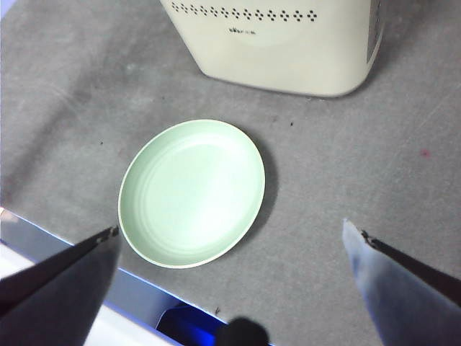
(1) Which side border of the image, left or right, has more space between it and the toaster?
Solution: Left
(2) If grasping right here misses the toaster, should the retry be further to the right or left in the camera view?
Solution: Right
